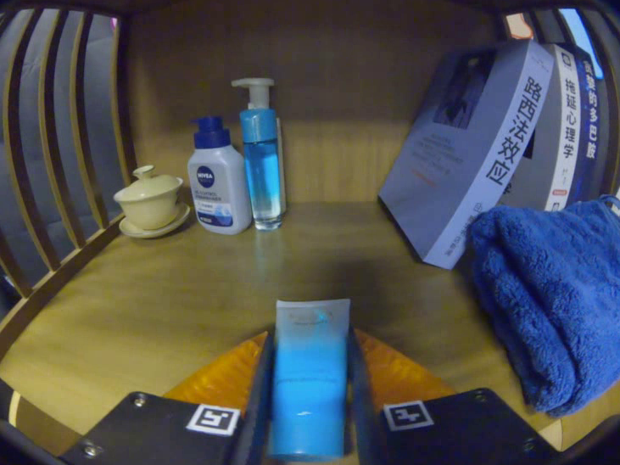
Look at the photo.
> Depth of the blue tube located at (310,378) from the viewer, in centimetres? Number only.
10.8
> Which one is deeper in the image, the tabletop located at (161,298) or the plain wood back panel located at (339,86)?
plain wood back panel
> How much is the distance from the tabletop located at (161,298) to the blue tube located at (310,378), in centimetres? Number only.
14.8
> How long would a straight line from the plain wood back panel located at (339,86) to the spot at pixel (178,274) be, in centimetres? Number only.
29.4
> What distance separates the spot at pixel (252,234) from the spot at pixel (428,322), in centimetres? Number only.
20.0
